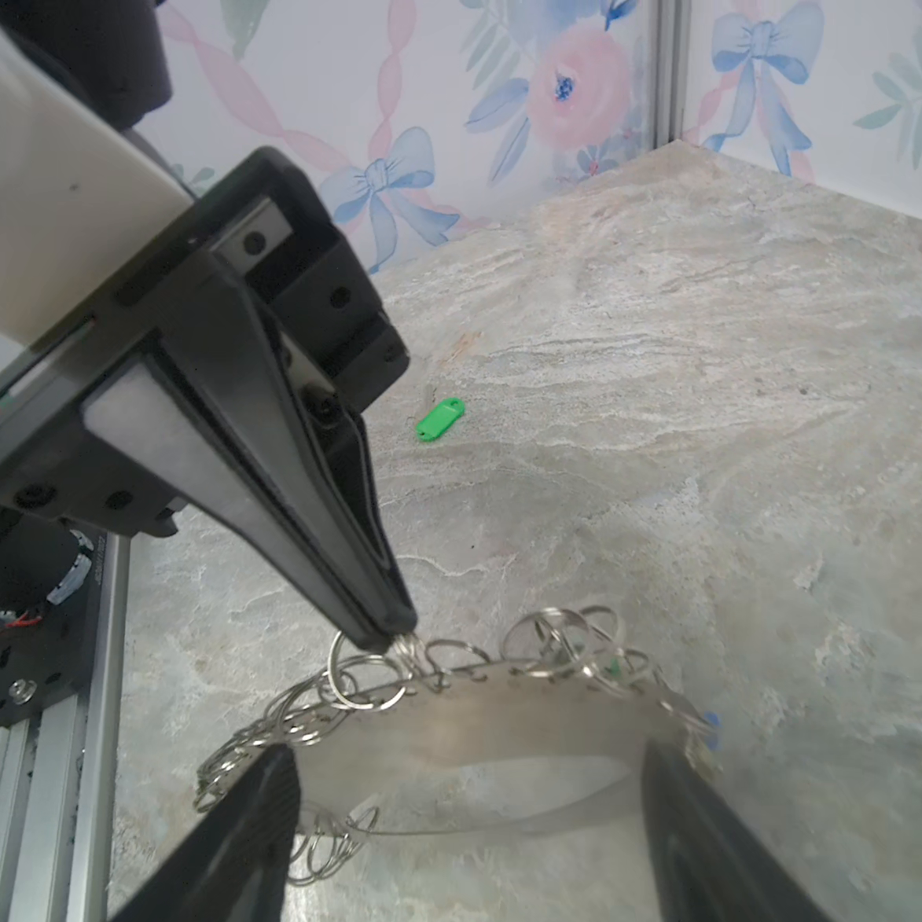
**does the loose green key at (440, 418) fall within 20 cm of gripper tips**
No.

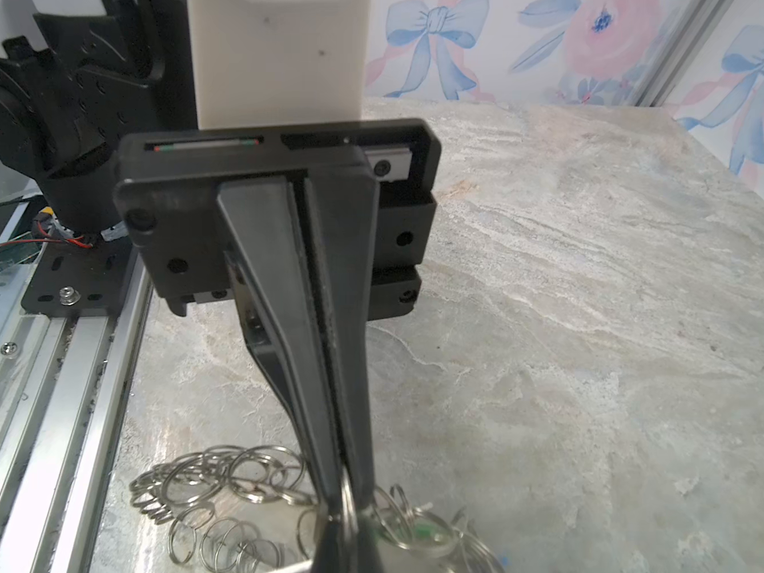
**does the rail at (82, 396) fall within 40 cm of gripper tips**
Yes.

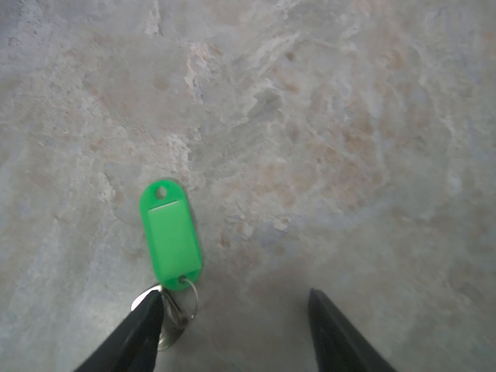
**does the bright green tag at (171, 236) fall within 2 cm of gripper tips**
No.

